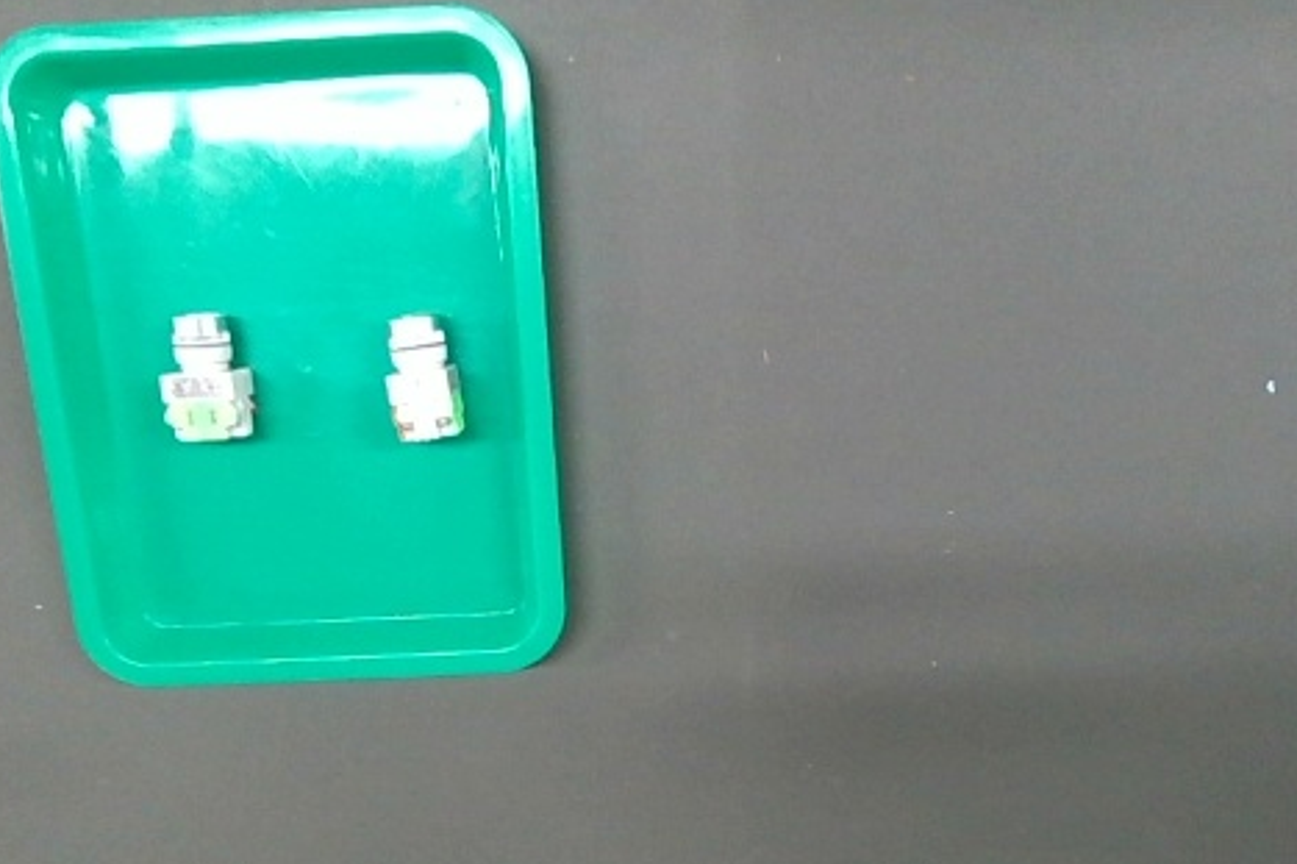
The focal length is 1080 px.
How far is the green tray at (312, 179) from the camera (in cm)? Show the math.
Real span ≈ 33.1 cm
Opposite edges: (252, 19), (297, 678)
Span in pixels = √((297 - 252)² + (678 - 19)²) = 661 px
Depth = focal length · real span / span in pixels = 1080 · 33.1 / 661 = 54.1 cm
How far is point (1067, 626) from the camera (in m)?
0.595
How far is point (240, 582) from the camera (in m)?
0.595
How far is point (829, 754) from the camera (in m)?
0.616
